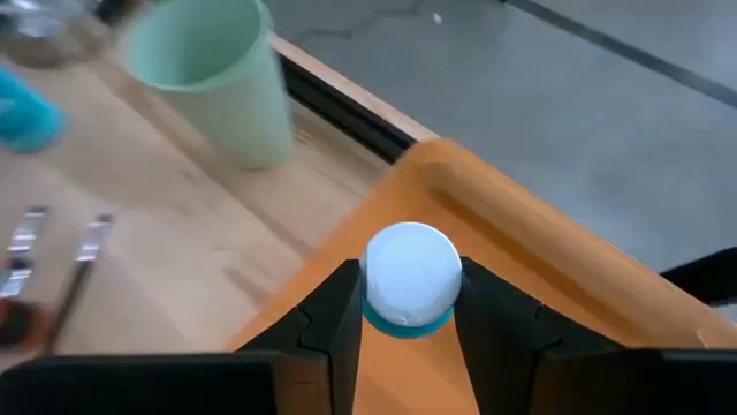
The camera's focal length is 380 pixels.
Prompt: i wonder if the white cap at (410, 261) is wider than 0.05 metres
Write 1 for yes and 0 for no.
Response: 0

